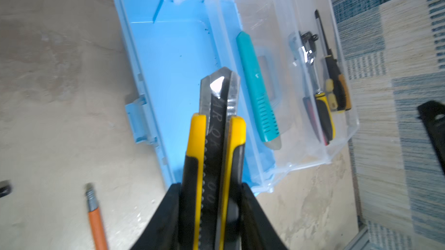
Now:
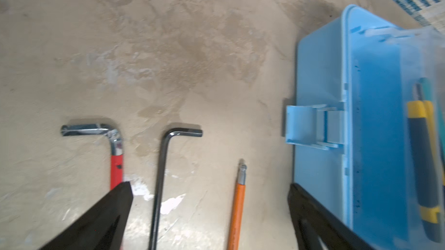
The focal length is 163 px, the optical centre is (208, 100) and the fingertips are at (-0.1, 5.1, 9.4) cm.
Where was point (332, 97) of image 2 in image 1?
[138, 90]
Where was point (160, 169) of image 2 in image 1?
out of view
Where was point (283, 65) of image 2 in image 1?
[112, 60]
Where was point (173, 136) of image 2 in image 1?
out of view
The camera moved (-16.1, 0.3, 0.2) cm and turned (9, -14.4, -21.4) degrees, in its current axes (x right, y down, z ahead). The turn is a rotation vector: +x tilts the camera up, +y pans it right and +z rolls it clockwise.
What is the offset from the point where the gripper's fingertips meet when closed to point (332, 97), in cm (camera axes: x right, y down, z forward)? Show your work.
Same point in image 1: (138, 90)
Lens distortion: small
Without the rotation = (138, 90) rotated by (-9, 14.4, 21.4) degrees = (185, 99)
Shift in x = 185 - 332 = -147 px
Pixels from centre = 185 - 208 = -23 px
Depth = (focal length * move right - pixels from centre * move ahead) / shift = (163 * (-16.1) - (-23) * 0.2) / (-147) = (-2624.3 - (-4.6)) / (-147) = -2619.7 / (-147) = 17.8 cm
Right of the camera = (x - centre x) * depth / focal length = (332 - 208) * 17.8 / 163 = 13.5 cm
Down from the camera = (y - centre y) * depth / focal length = (97 - 100) * 17.8 / 163 = -0.3 cm
Offset = (right, down, depth) - fingertips = (13.5, -0.3, 17.8) - (-0.1, 5.1, 9.4) = (13.6, -5.4, 8.4) cm
Between the fingers? no
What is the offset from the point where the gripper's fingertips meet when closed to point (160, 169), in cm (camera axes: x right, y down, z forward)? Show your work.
Same point in image 1: out of view, so can't triangulate
Estimated depth: about 17.4 cm
Right of the camera: about -5.2 cm
Down from the camera: about 6.9 cm
Offset = (right, down, depth) - fingertips = (-5.2, 6.9, 17.4) - (-0.1, 5.1, 9.4) = (-5.1, 1.8, 8.0) cm
Between the fingers? no
